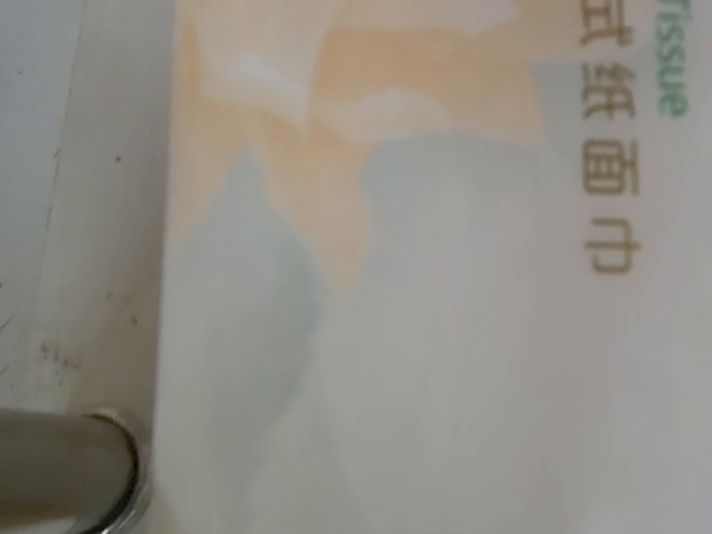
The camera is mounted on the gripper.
point (146, 414) depth value:
16.4cm
point (569, 150)/point (59, 468) closer to camera:
point (569, 150)
point (98, 491) camera depth:
14.7cm
